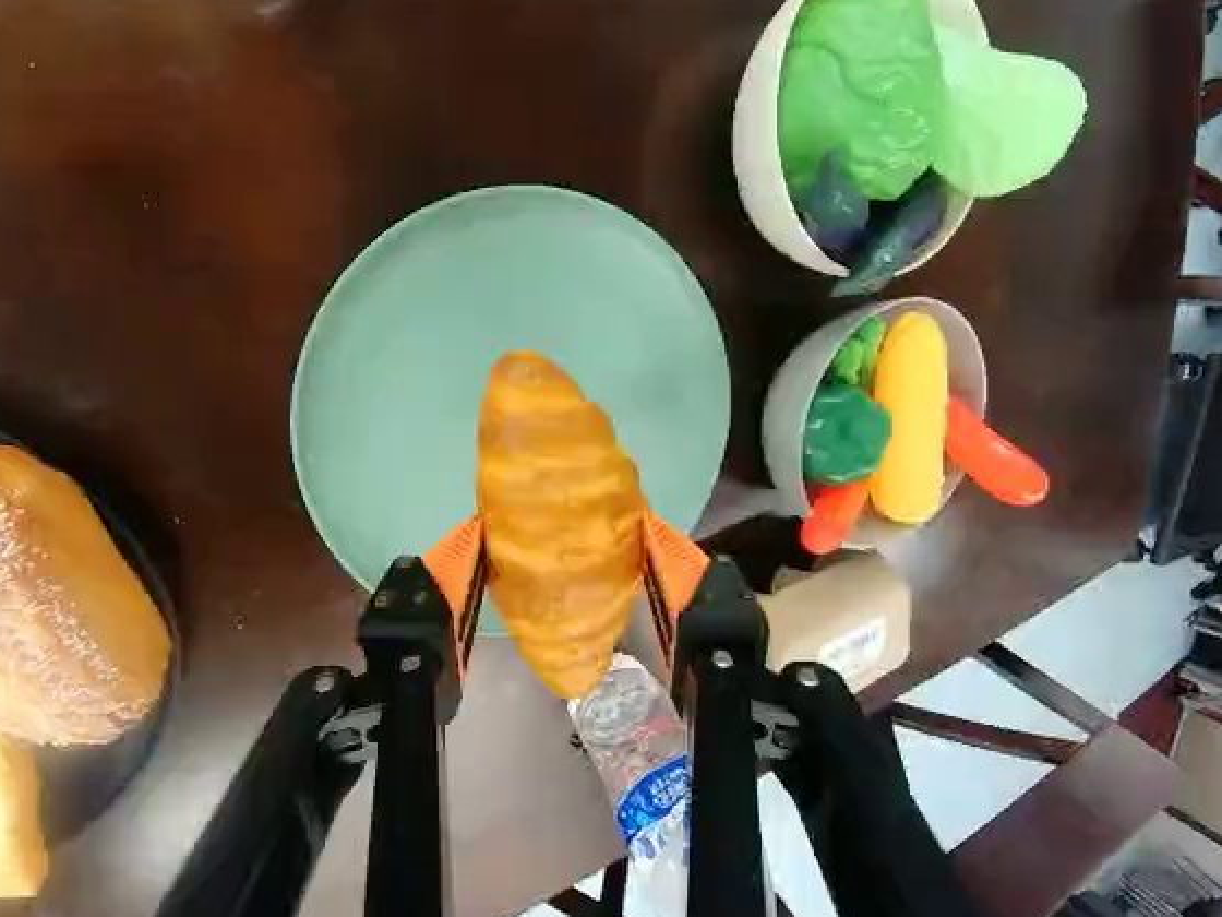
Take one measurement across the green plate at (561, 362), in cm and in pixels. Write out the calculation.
Real span ≈ 24.0 cm
Edge pixels: (291, 414), (718, 333)
Span in pixels = sqrt((718 - 291)^2 + (414 - 333)^2) = 435 px
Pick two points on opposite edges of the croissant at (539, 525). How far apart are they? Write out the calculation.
Real span ≈ 5.4 cm
Edge pixels: (483, 525), (640, 525)
Span in pixels = 640 - 483 = 157 px
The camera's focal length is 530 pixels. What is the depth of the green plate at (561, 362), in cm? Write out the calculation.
Distance from the camera = focal length * real span / span in pixels = 530 * 24.0 / 435 = 29.2 cm
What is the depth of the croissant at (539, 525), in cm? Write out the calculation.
Distance from the camera = focal length * real span / span in pixels = 530 * 5.4 / 157 = 18.2 cm
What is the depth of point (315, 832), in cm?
10.9
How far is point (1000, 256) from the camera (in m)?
0.42
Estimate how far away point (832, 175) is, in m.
0.23
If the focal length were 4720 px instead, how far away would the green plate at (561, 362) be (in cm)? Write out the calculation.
Distance from the camera = focal length * real span / span in pixels = 4720 * 24.0 / 435 = 260.4 cm
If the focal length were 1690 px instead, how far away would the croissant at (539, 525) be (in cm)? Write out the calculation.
Distance from the camera = focal length * real span / span in pixels = 1690 * 5.4 / 157 = 58.1 cm
